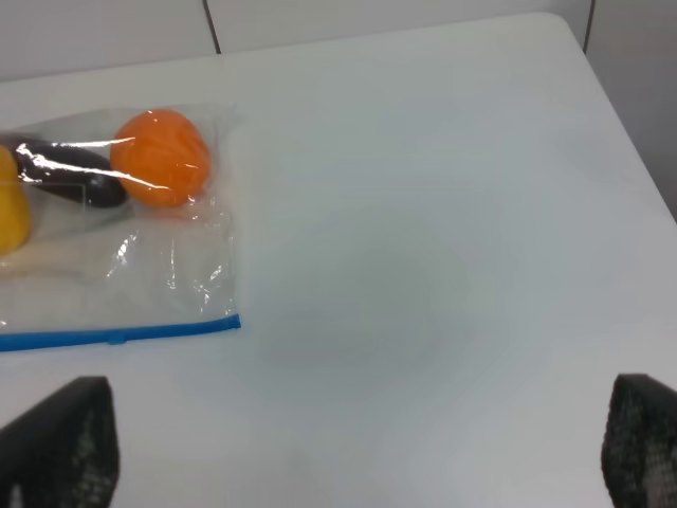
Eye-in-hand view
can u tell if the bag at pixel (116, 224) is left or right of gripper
left
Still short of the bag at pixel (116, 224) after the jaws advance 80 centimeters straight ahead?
no
